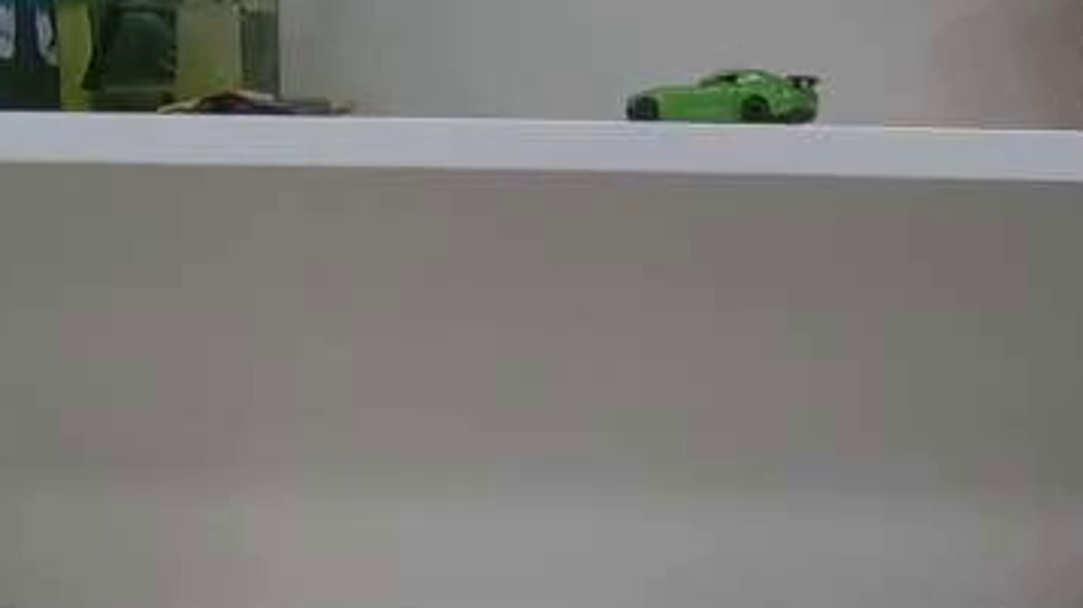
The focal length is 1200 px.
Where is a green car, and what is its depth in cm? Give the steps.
Pixel: (745, 95)
Edge pixels: (636, 96), (815, 96)
Span in the image = 815 - 636 = 179 px
Physical span ≈ 7.6 cm
Depth = focal length × physical span / span in the image = 1200 × 7.6 / 179 = 50.9 cm
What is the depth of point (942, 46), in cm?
66.1
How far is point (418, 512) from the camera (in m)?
0.713
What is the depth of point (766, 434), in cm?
70.2
